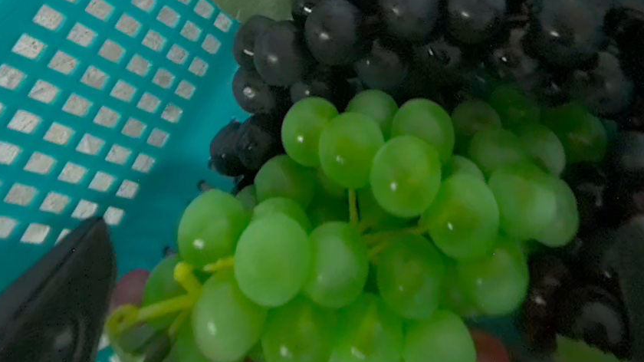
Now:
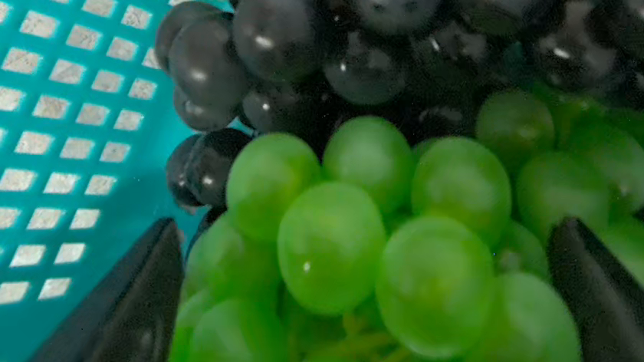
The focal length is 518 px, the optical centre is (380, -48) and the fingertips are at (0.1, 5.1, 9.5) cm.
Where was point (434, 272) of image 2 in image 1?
[407, 164]
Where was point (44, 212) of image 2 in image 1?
[102, 177]
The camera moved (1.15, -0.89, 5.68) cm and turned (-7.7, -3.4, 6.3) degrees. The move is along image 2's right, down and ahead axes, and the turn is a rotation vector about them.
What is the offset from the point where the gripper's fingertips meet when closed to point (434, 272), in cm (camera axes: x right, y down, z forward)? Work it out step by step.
Match in image 1: (407, 164)
Lens distortion: small
Corrected for the turn = (407, 164) rotated by (7.7, 3.4, -6.3) degrees = (455, 82)
Shift in y = 82 - 272 = -190 px
Pixels from centre = 82 - (-48) = 130 px
Depth = (focal length * move down - pixels from centre * move ahead) / shift = (518 * (-0.89) - 130 * 5.68) / (-190) = (-461.02 - 738.4) / (-190) = -1199.42 / (-190) = 6.3 cm
Right of the camera ≈ 0.7 cm
Down from the camera ≈ 3.6 cm
Offset = (right, down, depth) - fingertips = (0.7, 3.6, 6.3) - (0.1, 5.1, 9.5) = (0.6, -1.5, -3.2) cm
Would the fingertips close on that exact spot? no
